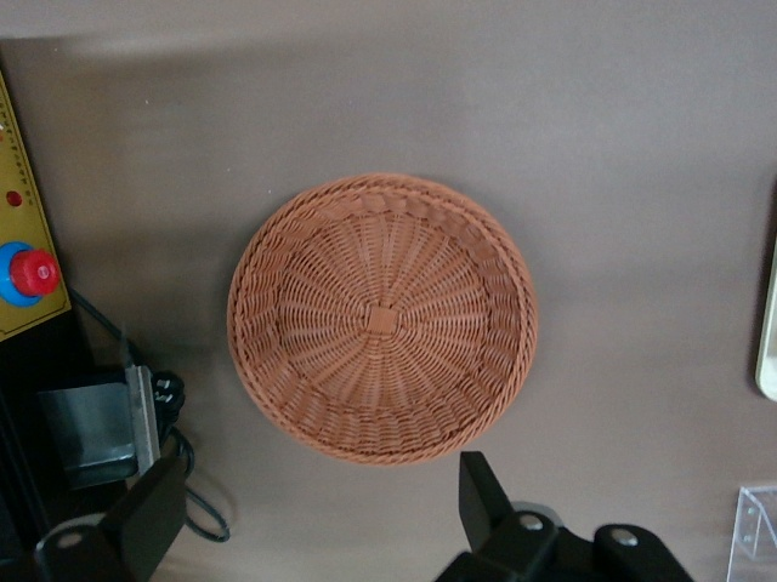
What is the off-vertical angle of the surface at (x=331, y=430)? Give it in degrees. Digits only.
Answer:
34
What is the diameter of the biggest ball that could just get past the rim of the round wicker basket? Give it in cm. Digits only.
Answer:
27.4
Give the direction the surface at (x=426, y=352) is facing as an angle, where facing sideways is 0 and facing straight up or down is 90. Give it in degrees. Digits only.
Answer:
89
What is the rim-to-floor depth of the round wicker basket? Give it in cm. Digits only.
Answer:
4.3
